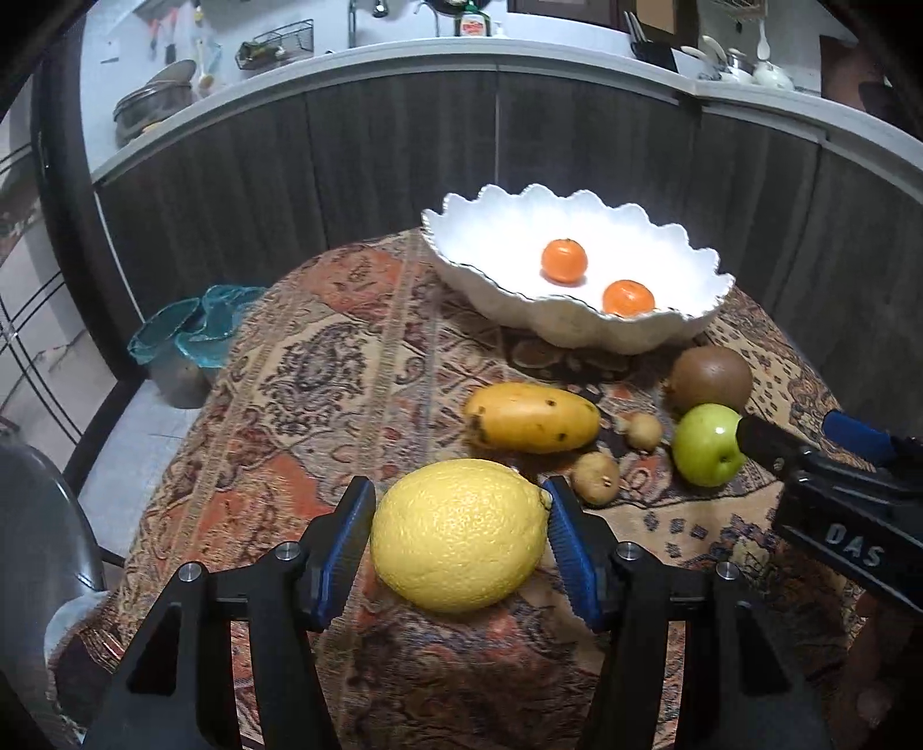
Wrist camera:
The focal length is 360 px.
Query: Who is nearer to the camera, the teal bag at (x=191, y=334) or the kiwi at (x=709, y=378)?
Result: When the teal bag at (x=191, y=334) and the kiwi at (x=709, y=378) are compared by distance to the camera, the closer is the kiwi.
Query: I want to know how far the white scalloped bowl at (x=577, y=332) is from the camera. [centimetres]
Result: From where the picture was taken, the white scalloped bowl at (x=577, y=332) is about 20.5 centimetres away.
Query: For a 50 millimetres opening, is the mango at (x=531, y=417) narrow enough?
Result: yes
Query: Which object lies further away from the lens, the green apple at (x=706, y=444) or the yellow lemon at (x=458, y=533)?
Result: In this photo, of the green apple at (x=706, y=444) and the yellow lemon at (x=458, y=533), the more distant one is the green apple.
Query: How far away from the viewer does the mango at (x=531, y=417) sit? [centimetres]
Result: From where the picture was taken, the mango at (x=531, y=417) is about 16.5 centimetres away.
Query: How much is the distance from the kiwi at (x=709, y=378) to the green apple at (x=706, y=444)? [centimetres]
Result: Measured in 3D, the distance from the kiwi at (x=709, y=378) to the green apple at (x=706, y=444) is 5.0 centimetres.
